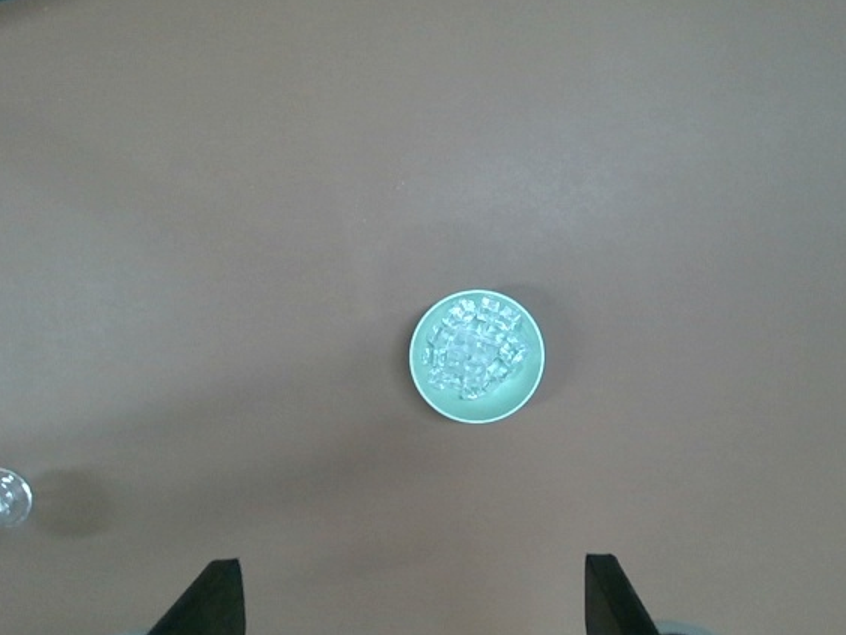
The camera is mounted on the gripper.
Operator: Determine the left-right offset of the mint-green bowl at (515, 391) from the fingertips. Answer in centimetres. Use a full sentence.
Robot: The left/right gap between the gripper fingers and the mint-green bowl at (515, 391) measures 7.9cm right.
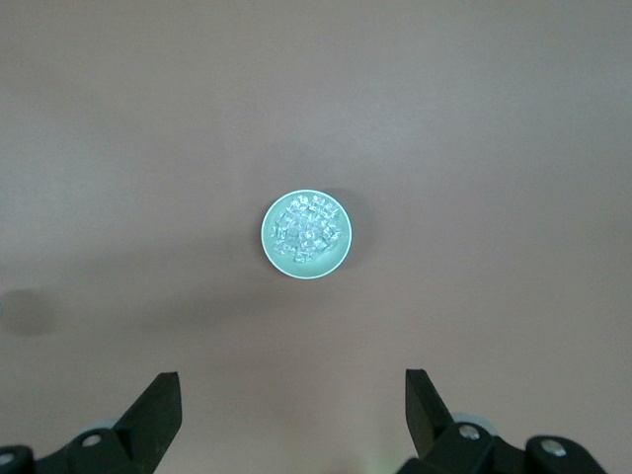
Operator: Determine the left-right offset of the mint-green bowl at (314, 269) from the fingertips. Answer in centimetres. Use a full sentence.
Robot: The left/right gap between the gripper fingers and the mint-green bowl at (314, 269) measures 0.9cm right.
